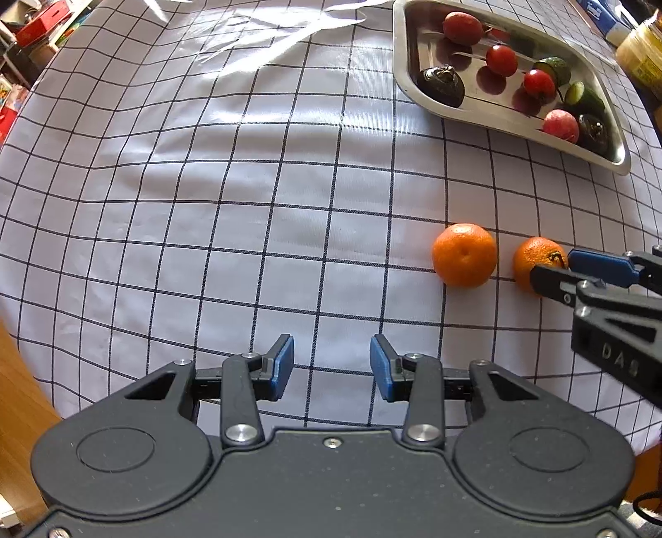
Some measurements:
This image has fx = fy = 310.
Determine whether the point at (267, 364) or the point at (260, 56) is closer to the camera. the point at (267, 364)
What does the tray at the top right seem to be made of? Shiny metal
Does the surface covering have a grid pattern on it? Yes, dark lines cross over the pale covering to form a grid.
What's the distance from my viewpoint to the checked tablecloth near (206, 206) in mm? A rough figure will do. 214 mm
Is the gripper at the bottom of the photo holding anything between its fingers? No, it's empty.
